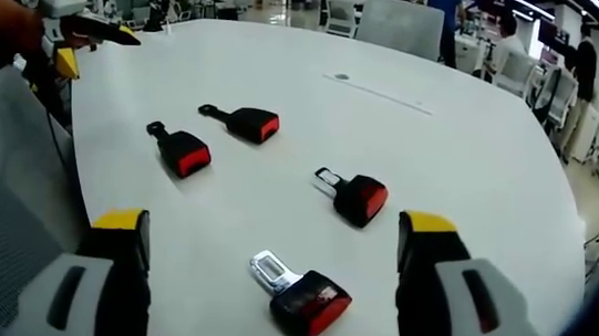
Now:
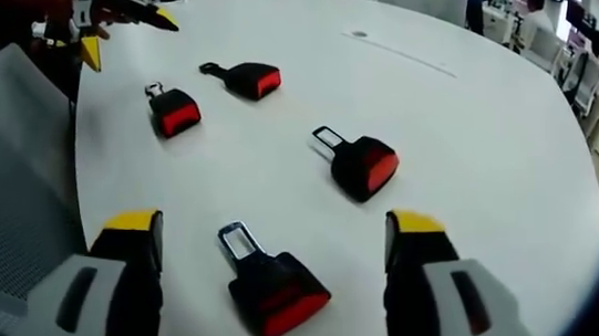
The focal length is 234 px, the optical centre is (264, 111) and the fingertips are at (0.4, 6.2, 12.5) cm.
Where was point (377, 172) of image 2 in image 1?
[372, 203]
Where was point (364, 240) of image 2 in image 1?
[369, 257]
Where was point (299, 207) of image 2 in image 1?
[311, 235]
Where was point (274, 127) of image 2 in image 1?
[278, 168]
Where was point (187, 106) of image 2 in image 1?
[199, 149]
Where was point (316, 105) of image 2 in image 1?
[312, 147]
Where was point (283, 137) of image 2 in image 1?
[287, 177]
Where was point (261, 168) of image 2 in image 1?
[274, 205]
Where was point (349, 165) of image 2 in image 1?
[349, 198]
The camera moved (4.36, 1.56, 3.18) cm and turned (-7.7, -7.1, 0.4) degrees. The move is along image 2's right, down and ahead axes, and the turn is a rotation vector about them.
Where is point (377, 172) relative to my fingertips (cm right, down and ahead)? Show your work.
Match in image 1: (372, 203)
Lens distortion: too large to triangulate
Depth by eye ≈ 16.5 cm
Right of the camera ≈ 8.8 cm
Down from the camera ≈ 4.9 cm
Offset = (right, down, depth) - fingertips = (8.8, 4.9, 16.5) - (0.4, 6.2, 12.5) = (8.4, -1.3, 4.0) cm
If I closed now, would that point be between the fingertips? no
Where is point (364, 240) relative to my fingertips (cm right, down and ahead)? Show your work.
Match in image 1: (369, 257)
Lens distortion: too large to triangulate
Depth by eye ≈ 14.6 cm
Right of the camera ≈ 7.6 cm
Down from the camera ≈ 9.8 cm
Offset = (right, down, depth) - fingertips = (7.6, 9.8, 14.6) - (0.4, 6.2, 12.5) = (7.2, 3.6, 2.1) cm
If I closed now, would that point be between the fingertips? no
